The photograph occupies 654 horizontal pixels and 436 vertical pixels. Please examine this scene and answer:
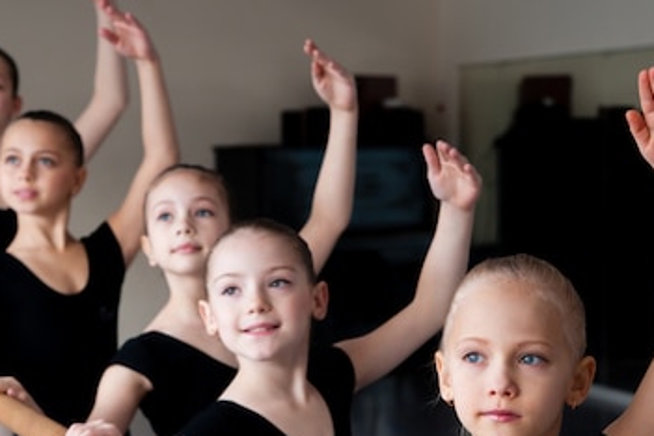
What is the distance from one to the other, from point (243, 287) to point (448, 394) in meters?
0.55

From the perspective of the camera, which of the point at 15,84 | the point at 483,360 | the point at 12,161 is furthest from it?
the point at 15,84

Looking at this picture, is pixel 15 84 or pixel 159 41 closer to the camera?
pixel 15 84

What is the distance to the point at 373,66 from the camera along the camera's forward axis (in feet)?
34.1

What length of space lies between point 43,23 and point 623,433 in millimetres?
8056

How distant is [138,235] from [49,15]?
6618 millimetres

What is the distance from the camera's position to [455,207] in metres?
2.49

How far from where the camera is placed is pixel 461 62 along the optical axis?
1036cm

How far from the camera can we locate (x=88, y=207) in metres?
9.69

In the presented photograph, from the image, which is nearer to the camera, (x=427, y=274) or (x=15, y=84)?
(x=427, y=274)

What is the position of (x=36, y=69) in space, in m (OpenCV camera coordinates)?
(-1.76, -0.90, 9.50)

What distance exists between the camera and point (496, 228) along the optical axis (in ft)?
32.2

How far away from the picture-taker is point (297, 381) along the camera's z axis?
2267 millimetres

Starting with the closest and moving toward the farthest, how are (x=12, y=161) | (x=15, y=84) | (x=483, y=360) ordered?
1. (x=483, y=360)
2. (x=12, y=161)
3. (x=15, y=84)

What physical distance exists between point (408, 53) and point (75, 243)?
7.57 metres

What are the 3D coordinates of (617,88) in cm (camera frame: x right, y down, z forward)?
(159, -71, 869)

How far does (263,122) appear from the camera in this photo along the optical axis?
397 inches

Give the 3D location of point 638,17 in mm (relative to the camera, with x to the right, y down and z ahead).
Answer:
(1642, -1056, 8414)

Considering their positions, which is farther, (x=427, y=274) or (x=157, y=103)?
(x=157, y=103)

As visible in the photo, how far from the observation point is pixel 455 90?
34.2 ft

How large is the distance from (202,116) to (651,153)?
810 cm

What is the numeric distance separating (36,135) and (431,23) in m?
7.82

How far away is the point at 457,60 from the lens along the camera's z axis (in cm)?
1041
